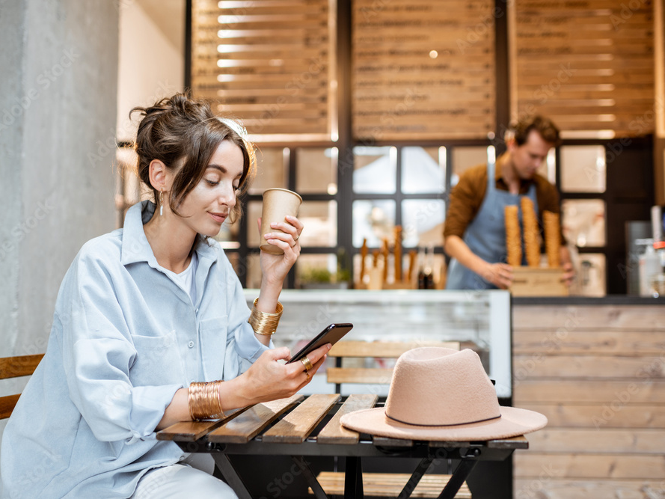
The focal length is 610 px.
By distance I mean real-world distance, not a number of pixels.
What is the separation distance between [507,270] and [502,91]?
2371mm

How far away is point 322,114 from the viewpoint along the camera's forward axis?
4605 millimetres

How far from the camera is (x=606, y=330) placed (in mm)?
2597

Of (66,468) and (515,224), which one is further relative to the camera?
(515,224)

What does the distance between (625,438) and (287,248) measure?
1934mm

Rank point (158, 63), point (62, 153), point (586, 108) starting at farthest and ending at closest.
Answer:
1. point (158, 63)
2. point (586, 108)
3. point (62, 153)

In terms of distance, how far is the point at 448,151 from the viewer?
466cm

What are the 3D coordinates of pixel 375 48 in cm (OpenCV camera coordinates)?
(32, -153, 462)

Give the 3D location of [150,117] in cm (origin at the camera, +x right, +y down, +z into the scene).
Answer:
(-42, -31, 141)

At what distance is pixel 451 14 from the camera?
461 cm

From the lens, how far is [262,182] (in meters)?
4.93

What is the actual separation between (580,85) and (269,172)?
243 cm

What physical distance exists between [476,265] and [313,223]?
2.24 metres

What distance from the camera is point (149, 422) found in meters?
1.11

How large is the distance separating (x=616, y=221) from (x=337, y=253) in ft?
6.94

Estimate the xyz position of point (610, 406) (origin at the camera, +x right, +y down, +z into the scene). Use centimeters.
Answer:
(116, 66, 256)

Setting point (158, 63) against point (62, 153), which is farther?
point (158, 63)

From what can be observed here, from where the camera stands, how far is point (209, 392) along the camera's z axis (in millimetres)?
1160

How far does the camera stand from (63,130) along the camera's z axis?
94.2 inches

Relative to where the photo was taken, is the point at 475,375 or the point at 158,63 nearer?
the point at 475,375

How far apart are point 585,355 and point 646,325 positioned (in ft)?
0.98

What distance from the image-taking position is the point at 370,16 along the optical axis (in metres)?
4.65

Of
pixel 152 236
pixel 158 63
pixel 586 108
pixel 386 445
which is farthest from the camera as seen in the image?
pixel 158 63
